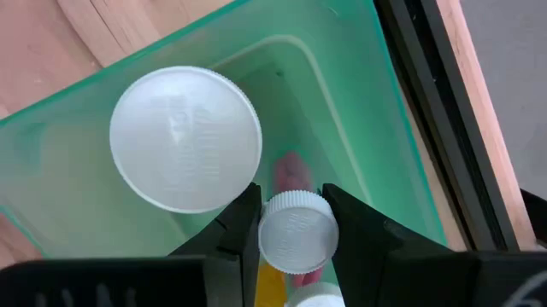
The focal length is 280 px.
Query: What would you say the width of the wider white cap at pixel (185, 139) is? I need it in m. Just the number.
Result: 0.04
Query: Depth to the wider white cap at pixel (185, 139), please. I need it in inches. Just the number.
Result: 3
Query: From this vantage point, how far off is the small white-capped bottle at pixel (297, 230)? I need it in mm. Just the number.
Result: 86
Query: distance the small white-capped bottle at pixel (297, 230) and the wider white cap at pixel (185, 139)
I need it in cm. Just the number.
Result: 4
